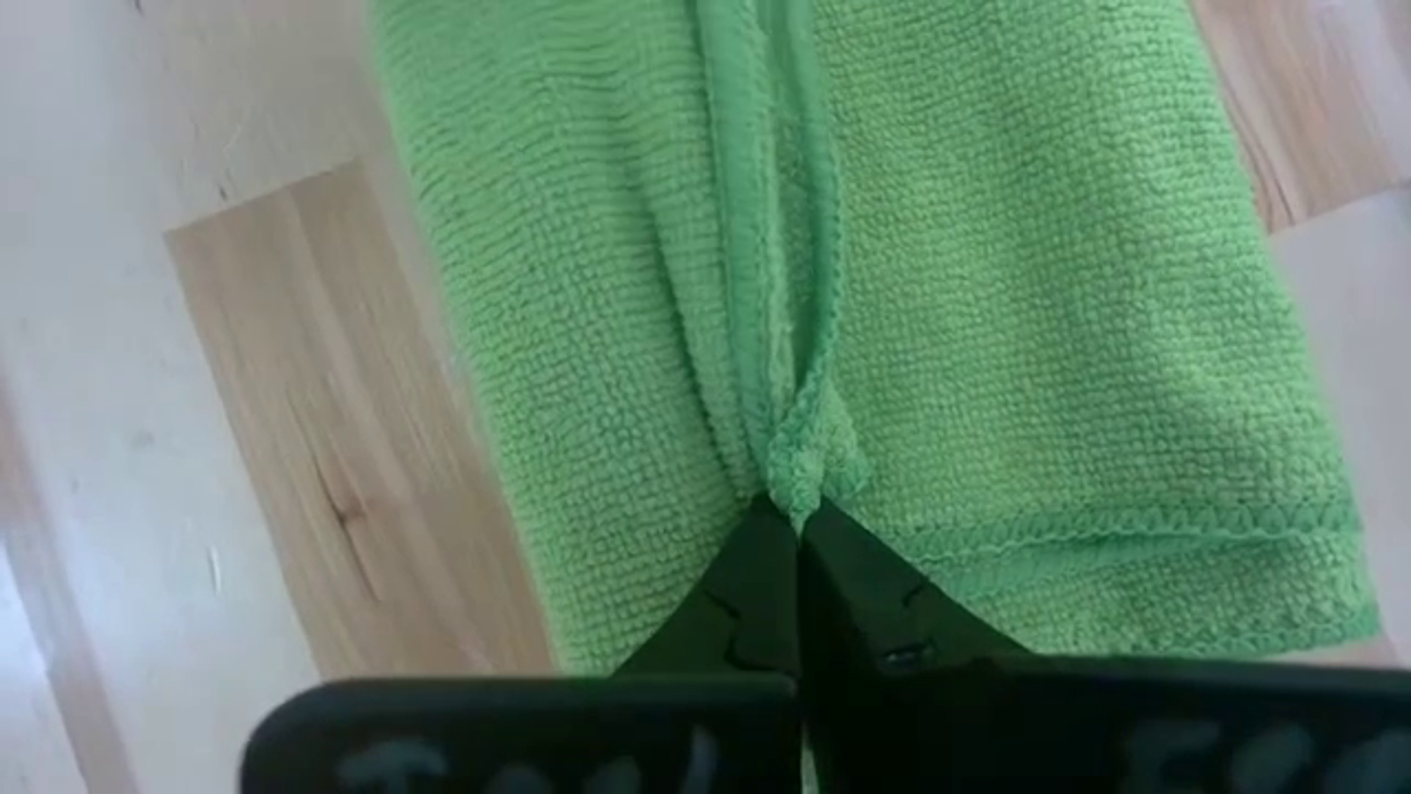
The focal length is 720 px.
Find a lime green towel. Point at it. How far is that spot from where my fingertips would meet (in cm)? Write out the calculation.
Where the fingertips would meet: pixel (777, 522), depth ≈ 10.9 cm
Lime green towel: pixel (885, 331), depth ≈ 11.4 cm
Ahead = object depth − fingertip depth = 11.4 − 10.9 = 0.5 cm
Right of the fingertips ≈ 1.8 cm
Down from the fingertips ≈ -2.9 cm
Straight-line distance = √(ahead² + right² + down²) = √(0.5² + 1.8² + (-2.9)²) = 3.4 cm
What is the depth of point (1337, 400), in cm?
12.8
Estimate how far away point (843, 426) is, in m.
0.109
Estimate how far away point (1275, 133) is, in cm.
13.1
